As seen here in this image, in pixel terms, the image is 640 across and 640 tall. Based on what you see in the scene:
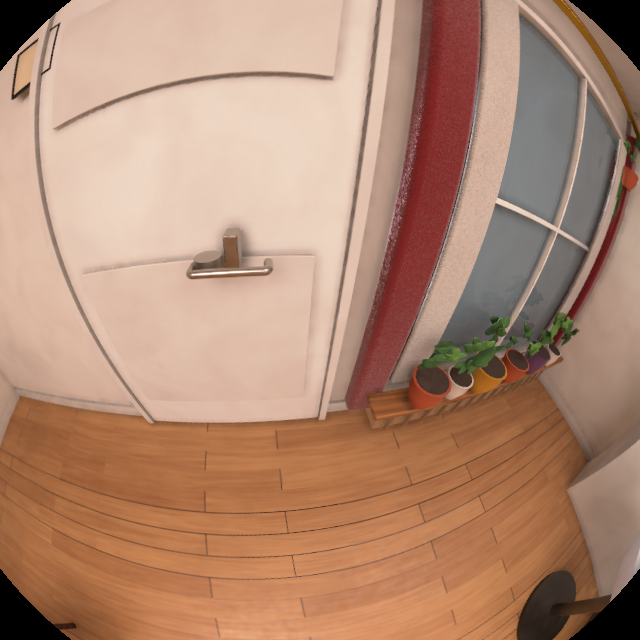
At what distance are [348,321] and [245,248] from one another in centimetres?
51.6

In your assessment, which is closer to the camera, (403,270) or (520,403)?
(403,270)

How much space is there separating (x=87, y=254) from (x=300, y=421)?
1342 mm

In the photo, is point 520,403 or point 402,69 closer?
point 402,69

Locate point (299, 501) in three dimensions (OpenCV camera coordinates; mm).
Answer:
(-103, 908, 985)

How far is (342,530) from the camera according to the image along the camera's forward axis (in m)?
0.874

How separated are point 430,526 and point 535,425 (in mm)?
1284

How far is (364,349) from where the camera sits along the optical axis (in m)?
0.956

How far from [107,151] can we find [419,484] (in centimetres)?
192.6

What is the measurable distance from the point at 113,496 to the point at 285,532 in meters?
0.988

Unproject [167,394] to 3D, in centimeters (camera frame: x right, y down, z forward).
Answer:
(-75.6, 36.9, 100.9)

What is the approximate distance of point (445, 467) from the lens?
1141mm

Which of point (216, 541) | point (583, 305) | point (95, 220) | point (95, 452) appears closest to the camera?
point (95, 220)

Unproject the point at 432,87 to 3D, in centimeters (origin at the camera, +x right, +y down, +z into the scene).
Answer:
(27.8, -57.4, 36.0)

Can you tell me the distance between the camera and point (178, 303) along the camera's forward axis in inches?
28.30

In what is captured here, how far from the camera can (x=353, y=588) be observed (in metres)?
0.621

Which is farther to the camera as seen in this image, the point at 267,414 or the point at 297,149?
the point at 267,414

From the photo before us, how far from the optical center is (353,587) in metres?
0.626

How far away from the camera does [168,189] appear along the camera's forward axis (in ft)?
1.665

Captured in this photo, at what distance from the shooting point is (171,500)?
2.802ft

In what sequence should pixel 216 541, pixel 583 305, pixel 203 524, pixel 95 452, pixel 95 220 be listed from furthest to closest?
pixel 583 305
pixel 95 452
pixel 203 524
pixel 216 541
pixel 95 220

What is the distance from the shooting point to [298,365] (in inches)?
39.95

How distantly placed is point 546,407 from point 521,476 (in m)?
0.857
